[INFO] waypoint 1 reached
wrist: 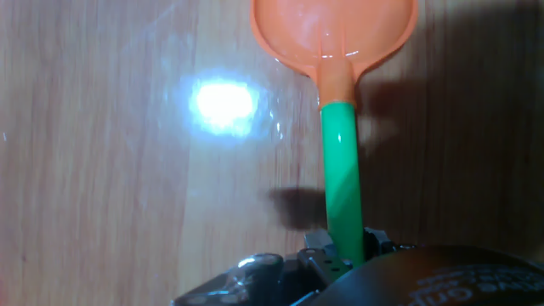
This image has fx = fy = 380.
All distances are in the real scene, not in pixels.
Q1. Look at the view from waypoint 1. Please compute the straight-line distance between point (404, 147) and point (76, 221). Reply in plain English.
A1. My estimate is 24.8 cm.

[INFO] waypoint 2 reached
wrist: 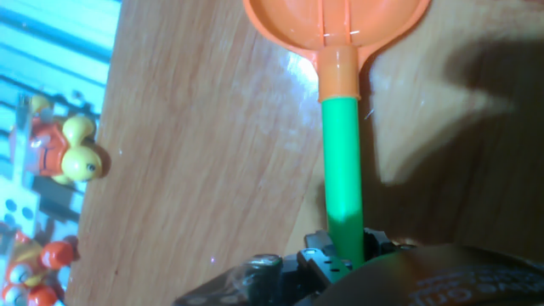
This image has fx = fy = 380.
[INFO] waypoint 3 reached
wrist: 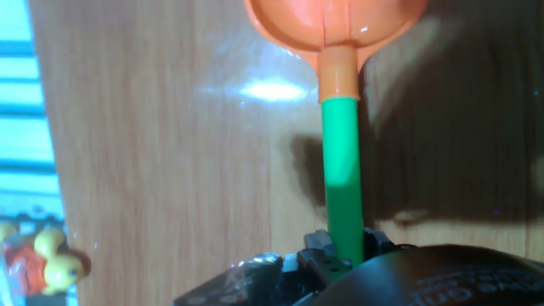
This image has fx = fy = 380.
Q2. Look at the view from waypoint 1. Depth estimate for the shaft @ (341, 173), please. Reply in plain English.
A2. Depth: 17.9 cm.

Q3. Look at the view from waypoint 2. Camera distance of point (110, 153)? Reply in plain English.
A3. Looks like 29.7 cm.

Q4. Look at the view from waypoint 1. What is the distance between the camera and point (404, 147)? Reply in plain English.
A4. It's roughly 27.2 cm from the lens.

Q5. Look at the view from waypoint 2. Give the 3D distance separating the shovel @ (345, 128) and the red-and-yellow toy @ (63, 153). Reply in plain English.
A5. About 21.1 cm.

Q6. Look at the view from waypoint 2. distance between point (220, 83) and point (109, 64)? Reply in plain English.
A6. They're about 8.8 cm apart.

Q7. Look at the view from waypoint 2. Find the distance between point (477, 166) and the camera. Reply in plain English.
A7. I'd say 23.3 cm.

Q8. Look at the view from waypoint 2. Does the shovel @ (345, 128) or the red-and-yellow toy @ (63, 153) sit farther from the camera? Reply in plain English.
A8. That would be the red-and-yellow toy.

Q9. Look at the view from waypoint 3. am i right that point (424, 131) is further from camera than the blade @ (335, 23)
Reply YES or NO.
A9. YES.

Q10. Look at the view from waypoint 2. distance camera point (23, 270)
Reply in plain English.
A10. The camera is 29.7 cm from point (23, 270).

